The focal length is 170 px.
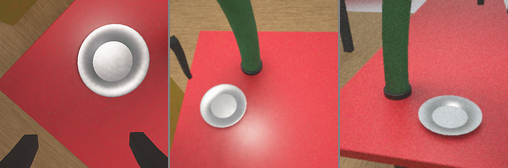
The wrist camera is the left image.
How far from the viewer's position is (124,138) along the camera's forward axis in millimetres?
456

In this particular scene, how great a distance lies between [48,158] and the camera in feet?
4.821

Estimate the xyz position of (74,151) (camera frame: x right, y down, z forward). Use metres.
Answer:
(-0.027, 0.185, 0.457)

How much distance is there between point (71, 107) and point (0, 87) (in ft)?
0.600

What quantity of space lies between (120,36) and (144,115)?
0.216 m

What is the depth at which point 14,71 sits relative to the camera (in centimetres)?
40.2

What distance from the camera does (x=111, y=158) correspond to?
1.533 feet

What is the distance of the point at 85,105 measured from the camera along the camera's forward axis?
42.9 centimetres

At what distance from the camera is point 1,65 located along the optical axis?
127.8 cm

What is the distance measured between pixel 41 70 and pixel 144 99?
271mm

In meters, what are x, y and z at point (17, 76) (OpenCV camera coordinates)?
(-0.161, -0.019, 0.405)

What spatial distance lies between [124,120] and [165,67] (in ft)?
0.558

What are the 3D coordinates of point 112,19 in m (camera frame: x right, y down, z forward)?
(0.065, -0.149, 0.388)

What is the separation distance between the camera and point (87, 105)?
0.430 meters

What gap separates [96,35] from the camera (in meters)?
0.381

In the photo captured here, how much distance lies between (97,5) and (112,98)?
225 millimetres

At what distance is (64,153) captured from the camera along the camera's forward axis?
4.813ft
